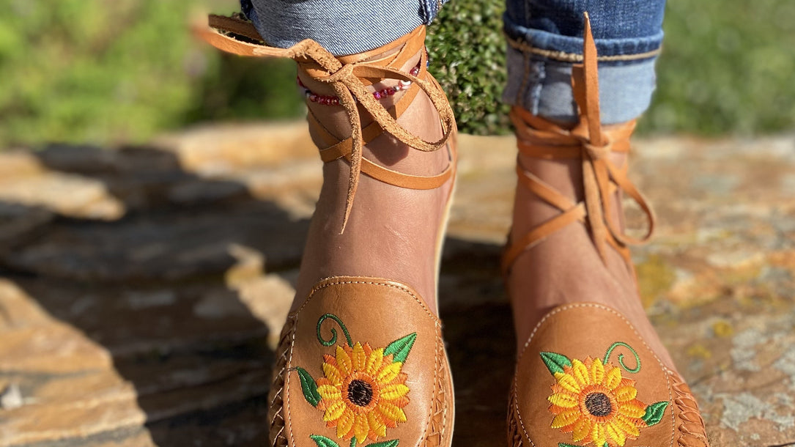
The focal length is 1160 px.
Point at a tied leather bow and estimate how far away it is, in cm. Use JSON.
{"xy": [591, 165], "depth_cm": 64.4}
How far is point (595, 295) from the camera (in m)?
0.622
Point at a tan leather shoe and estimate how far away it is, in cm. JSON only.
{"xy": [597, 388], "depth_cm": 57.7}
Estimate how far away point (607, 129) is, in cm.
64.6
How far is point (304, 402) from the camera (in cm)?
57.6
